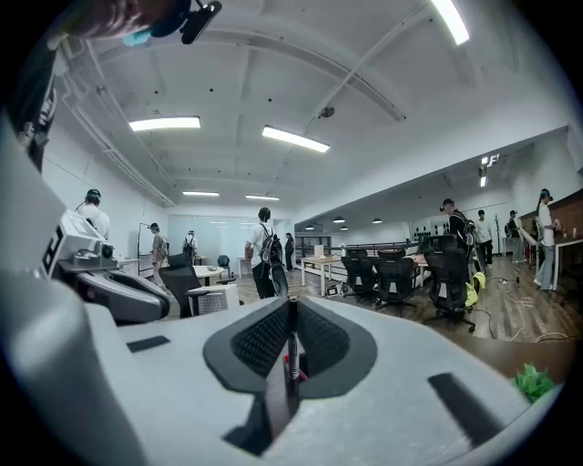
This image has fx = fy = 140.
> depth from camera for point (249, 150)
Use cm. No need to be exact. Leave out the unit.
341
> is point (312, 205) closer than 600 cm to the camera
Yes.
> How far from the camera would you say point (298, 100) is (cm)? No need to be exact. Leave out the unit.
198
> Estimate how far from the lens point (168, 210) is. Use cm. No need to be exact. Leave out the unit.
441
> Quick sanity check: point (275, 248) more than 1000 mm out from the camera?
Yes.
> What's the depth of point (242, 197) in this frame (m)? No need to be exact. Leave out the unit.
5.55
